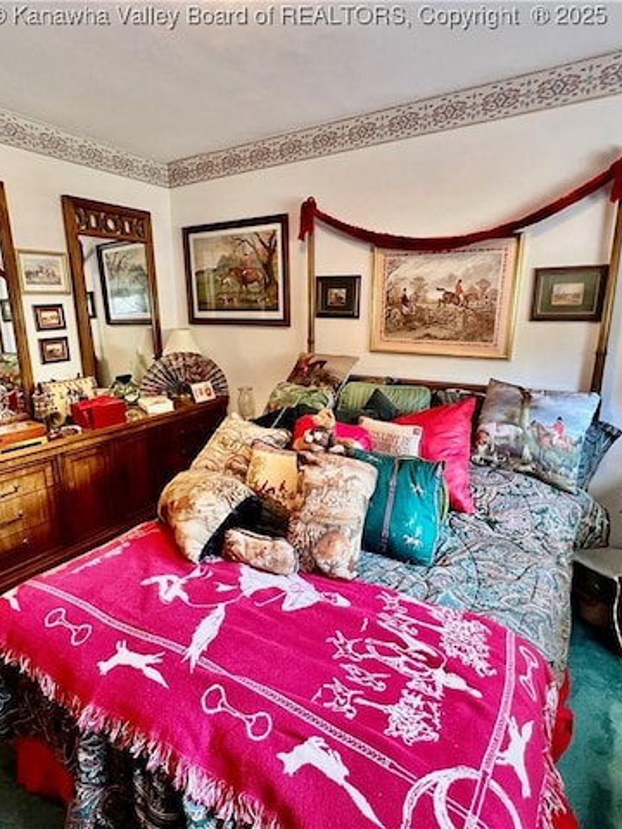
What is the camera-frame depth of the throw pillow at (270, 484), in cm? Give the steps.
Edge pixels: (289, 449), (289, 524)
Real span across the line of sight: about 28.6 cm
Apparent span = 524 - 449 = 75 px
Focal length: about 460 px
Distance = focal length * real span / apparent span = 460 * 28.6 / 75 = 175.4 cm
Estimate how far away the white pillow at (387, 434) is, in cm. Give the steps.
Edge pixels: (360, 425), (422, 436)
Real span across the line of sight: about 27.5 cm
Apparent span = sqrt((422 - 360)^2 + (436 - 425)^2) = 63 px
Distance = focal length * real span / apparent span = 460 * 27.5 / 63 = 200.8 cm
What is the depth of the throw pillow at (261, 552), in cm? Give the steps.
Edge pixels: (222, 545), (298, 560)
Real span across the line of sight: about 25.0 cm
Apparent span = sqrt((298 - 222)^2 + (560 - 545)^2) = 77 px
Distance = focal length * real span / apparent span = 460 * 25.0 / 77 = 149.4 cm
